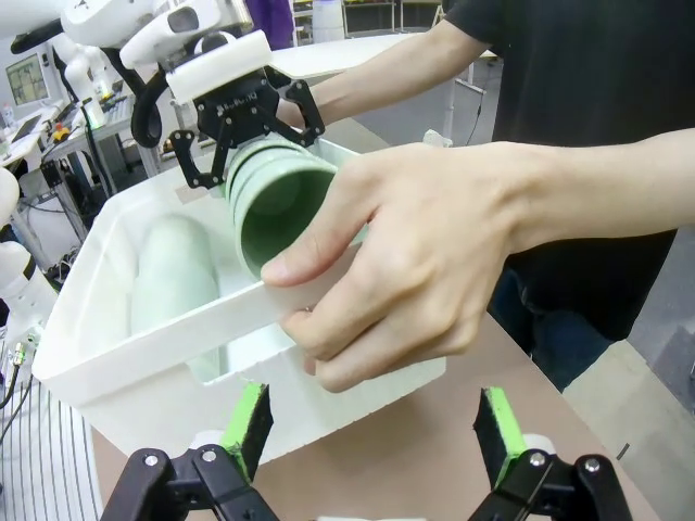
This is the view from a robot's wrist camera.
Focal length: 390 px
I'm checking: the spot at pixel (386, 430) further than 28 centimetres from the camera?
Yes
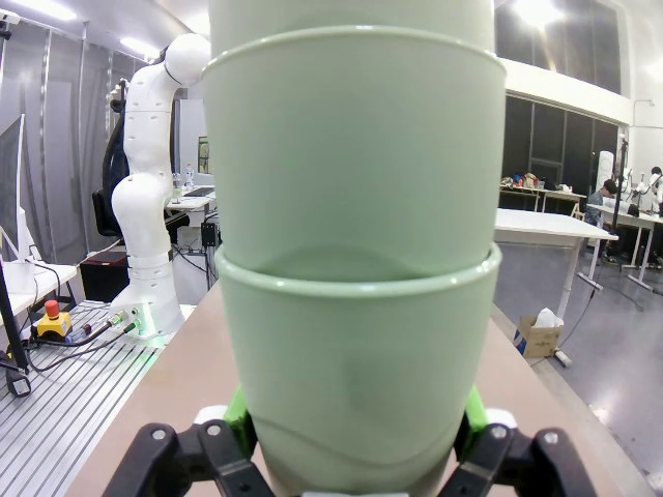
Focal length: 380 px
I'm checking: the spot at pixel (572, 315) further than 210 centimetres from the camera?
Yes
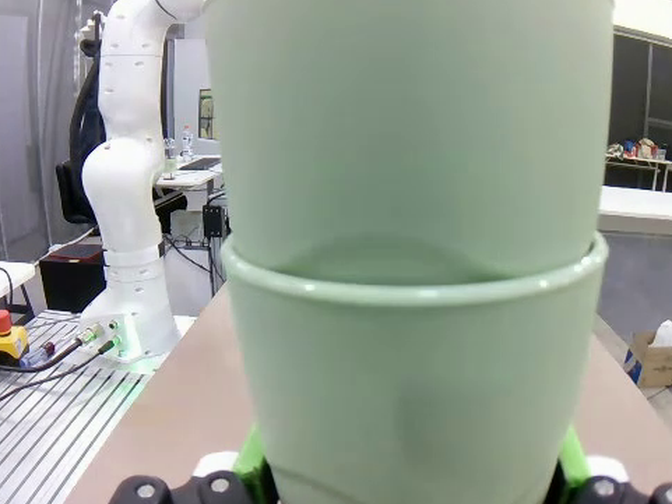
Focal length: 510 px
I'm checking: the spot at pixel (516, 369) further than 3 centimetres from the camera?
Yes
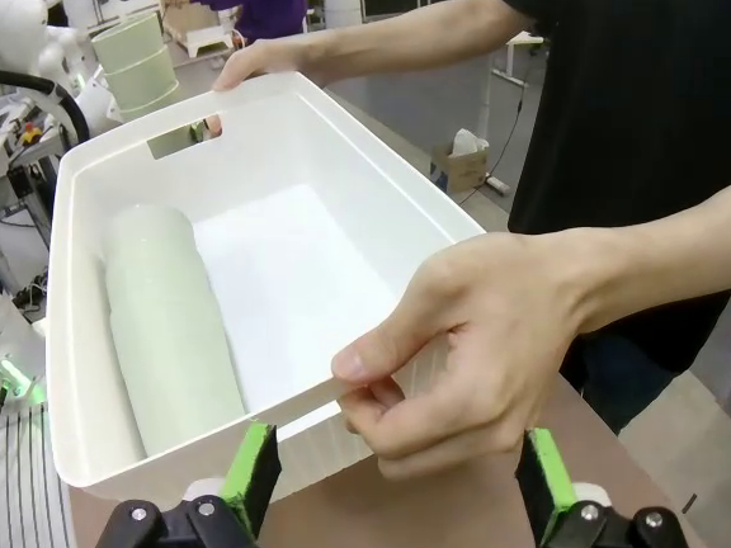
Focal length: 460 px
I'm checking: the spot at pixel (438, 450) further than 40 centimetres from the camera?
No
